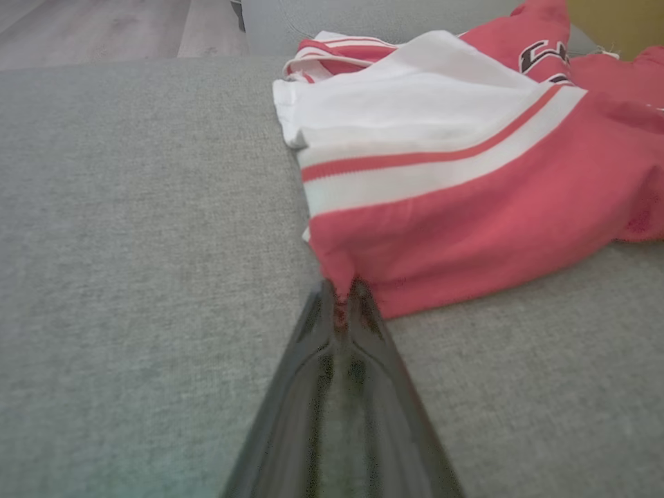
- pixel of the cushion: <70, 243>
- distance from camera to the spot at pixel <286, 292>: 0.102 meters
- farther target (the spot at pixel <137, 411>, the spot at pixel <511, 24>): The spot at pixel <511, 24>
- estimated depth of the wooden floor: 1.384 meters
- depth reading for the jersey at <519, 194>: 0.113 meters
